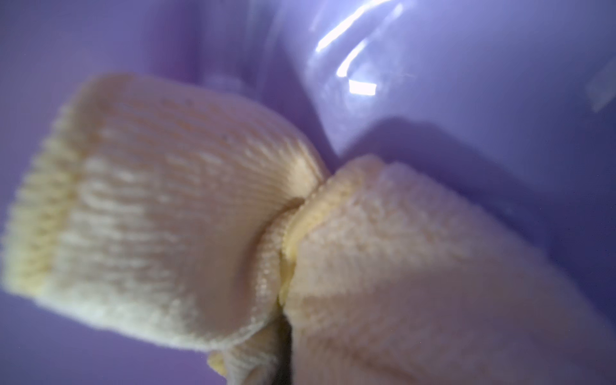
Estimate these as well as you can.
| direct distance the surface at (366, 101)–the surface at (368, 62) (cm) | 0.9 |
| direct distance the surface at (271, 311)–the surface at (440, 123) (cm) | 7.8 |
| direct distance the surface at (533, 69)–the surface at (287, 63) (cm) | 5.9 |
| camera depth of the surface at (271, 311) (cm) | 7.7 |
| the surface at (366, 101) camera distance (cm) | 6.3 |
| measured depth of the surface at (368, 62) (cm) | 5.8 |
